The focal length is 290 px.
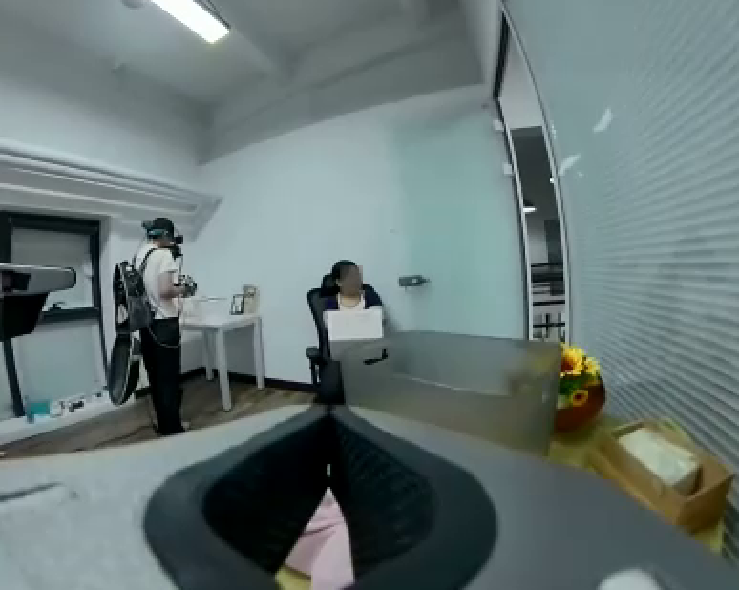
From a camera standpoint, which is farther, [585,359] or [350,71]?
[350,71]

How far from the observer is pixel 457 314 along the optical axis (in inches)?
88.41

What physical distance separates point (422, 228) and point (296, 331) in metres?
1.500

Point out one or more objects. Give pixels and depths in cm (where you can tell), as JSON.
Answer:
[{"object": "clothes", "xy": [325, 541]}, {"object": "basket", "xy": [453, 361], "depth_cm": 68.9}]

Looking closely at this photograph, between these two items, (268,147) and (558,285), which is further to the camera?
(268,147)

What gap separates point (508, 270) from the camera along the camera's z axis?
209.3cm

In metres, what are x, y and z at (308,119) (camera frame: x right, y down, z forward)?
(-0.570, -1.728, 2.474)

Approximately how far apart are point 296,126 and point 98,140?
2.002m

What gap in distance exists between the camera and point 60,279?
220 mm

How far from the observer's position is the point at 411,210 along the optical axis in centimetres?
225.9

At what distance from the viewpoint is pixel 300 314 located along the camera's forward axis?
8.787 feet

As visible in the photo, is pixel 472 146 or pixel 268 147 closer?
pixel 472 146

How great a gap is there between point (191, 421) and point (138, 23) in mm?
3609

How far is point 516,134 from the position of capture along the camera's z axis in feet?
6.916

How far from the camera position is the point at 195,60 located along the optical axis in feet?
6.769

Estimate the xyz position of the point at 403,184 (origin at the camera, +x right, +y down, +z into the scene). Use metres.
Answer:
(0.295, -0.896, 2.249)

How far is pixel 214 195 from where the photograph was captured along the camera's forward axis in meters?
2.743

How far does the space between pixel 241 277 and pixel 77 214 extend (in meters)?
1.790
